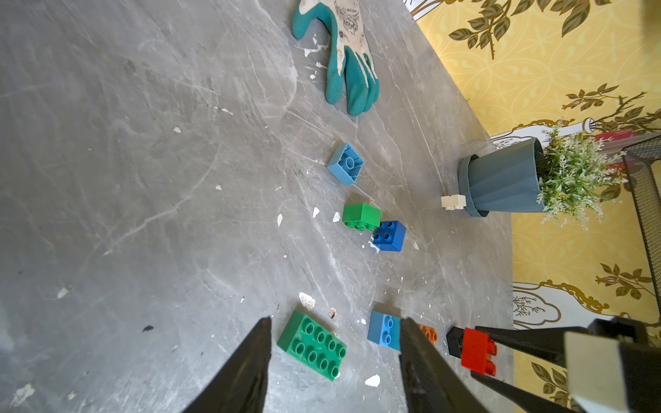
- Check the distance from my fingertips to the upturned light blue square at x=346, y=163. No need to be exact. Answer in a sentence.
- The upturned light blue square at x=346, y=163 is located 19 centimetres from the end effector's fingertips.
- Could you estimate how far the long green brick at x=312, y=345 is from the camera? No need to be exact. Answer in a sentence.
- The long green brick at x=312, y=345 appears at a camera distance of 21 centimetres.
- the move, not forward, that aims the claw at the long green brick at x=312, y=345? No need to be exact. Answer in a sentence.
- Relative to where the gripper currently aims, the long green brick at x=312, y=345 lies 2 centimetres to the left and 12 centimetres down.
